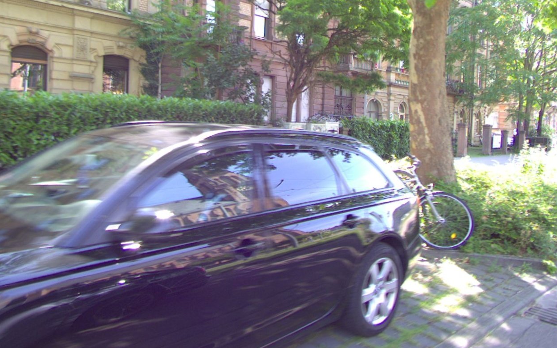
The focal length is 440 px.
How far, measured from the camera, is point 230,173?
4.12 meters

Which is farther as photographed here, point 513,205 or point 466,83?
point 466,83

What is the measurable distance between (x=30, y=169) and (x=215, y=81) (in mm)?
10431

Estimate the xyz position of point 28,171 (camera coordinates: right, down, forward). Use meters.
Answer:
(-1.69, -0.01, 2.82)

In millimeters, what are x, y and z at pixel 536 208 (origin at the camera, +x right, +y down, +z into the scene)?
(3065, 376, 5755)

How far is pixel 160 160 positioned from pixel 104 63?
48.9 feet

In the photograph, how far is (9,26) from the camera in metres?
12.6

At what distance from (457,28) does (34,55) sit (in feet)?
107

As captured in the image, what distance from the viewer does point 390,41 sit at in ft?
47.9

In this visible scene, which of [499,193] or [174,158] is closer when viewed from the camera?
[174,158]

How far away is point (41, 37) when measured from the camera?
13.4 metres

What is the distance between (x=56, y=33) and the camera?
45.0 ft

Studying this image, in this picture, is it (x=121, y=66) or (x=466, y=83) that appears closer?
(x=121, y=66)

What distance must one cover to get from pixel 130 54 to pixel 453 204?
43.6 feet

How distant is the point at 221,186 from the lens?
420 cm

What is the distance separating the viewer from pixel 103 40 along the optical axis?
14.9 m

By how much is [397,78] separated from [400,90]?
0.83m

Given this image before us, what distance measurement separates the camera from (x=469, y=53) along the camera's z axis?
3512cm

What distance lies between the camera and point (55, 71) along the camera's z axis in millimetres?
13808

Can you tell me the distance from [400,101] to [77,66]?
2235cm

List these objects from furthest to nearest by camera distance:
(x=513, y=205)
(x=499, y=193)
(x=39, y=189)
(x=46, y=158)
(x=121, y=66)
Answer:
(x=121, y=66) → (x=499, y=193) → (x=513, y=205) → (x=39, y=189) → (x=46, y=158)

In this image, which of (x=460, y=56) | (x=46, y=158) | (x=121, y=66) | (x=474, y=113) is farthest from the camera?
(x=474, y=113)

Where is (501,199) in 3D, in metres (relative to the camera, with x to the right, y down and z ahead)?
(2.99, 0.31, 6.46)
